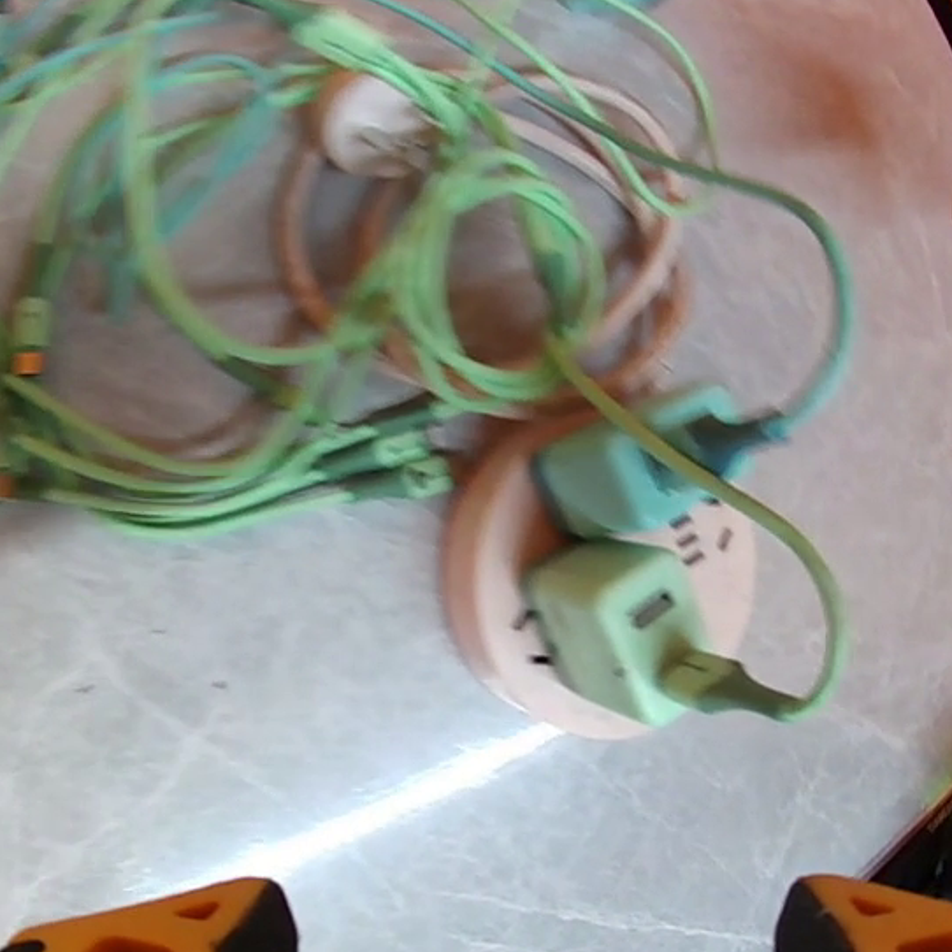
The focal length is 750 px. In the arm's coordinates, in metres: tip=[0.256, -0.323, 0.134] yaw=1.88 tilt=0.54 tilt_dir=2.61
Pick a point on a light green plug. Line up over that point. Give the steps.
Light green plug: pixel (608, 620)
Where the gripper would land: (337, 660)
Offset right in the picture ≈ 0.051 m
Offset up in the picture ≈ 0.021 m
Picture right, in the arm's axes = (cos(yaw), sin(yaw)) = (cos(1.88), sin(1.88)) = (-0.304, 0.953)
Picture up, in the arm's axes = (-sin(yaw), cos(yaw)) = (-0.953, -0.304)
Move = offset right × picture right + offset up × picture up = 0.051 × (-0.304, 0.953) + 0.021 × (-0.953, -0.304) = (-0.036, 0.042) m
New position = tip + move = (0.256, -0.323) + (-0.036, 0.042) = (0.220, -0.281) m
Distance to move = √((-0.036)² + 0.042²) = 0.055 m
Lined up before moving (within 0.02 m)? 0.055 ≥ 0.02, so no
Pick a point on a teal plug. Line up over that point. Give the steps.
Teal plug: pixel (627, 476)
Where the gripper would land: (337, 660)
Offset right in the picture ≈ 0.057 m
Offset up in the picture ≈ 0.052 m
Picture right, in the arm's axes = (cos(yaw), sin(yaw)) = (cos(1.88), sin(1.88)) = (-0.304, 0.953)
Picture up, in the arm's axes = (-sin(yaw), cos(yaw)) = (-0.953, -0.304)
Move = offset right × picture right + offset up × picture up = 0.057 × (-0.304, 0.953) + 0.052 × (-0.953, -0.304) = (-0.067, 0.039) m
New position = tip + move = (0.256, -0.323) + (-0.067, 0.039) = (0.189, -0.284) m
Distance to move = √((-0.067)² + 0.039²) = 0.078 m
Lined up before moving (within 0.02 m)? 0.078 ≥ 0.02, so no
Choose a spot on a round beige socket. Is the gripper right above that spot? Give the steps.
Round beige socket: pixel (492, 582)
Where the gripper would land: (337, 660)
Offset right in the picture ≈ 0.039 m
Offset up in the picture ≈ 0.023 m
Picture right, in the arm's axes = (cos(yaw), sin(yaw)) = (cos(1.88), sin(1.88)) = (-0.304, 0.953)
Picture up, in the arm's axes = (-sin(yaw), cos(yaw)) = (-0.953, -0.304)
Move = offset right × picture right + offset up × picture up = 0.039 × (-0.304, 0.953) + 0.023 × (-0.953, -0.304) = (-0.034, 0.030) m
New position = tip + move = (0.256, -0.323) + (-0.034, 0.030) = (0.222, -0.293) m
Distance to move = √((-0.034)² + 0.030²) = 0.045 m
Lined up (within 0.02 m)? 0.045 ≥ 0.02, so no
